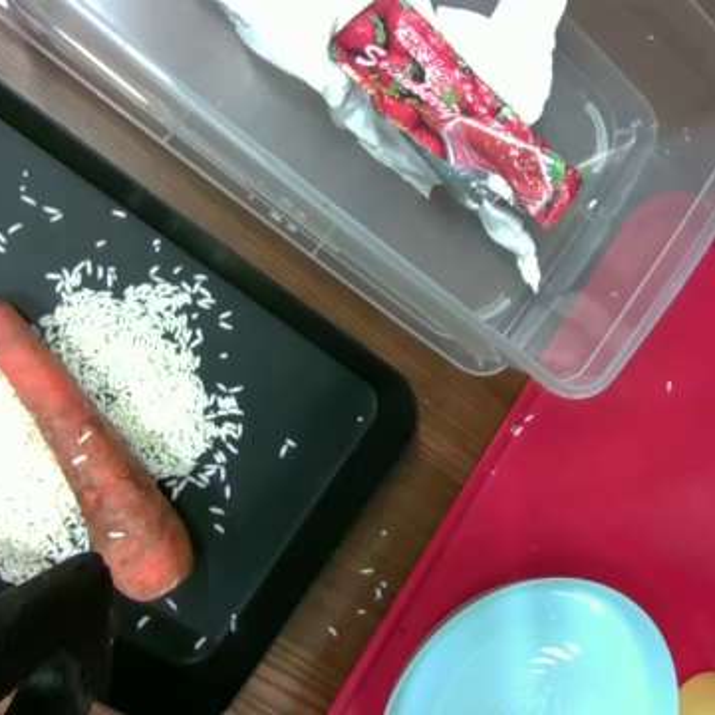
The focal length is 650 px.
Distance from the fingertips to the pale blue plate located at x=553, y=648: thirty-one centimetres.
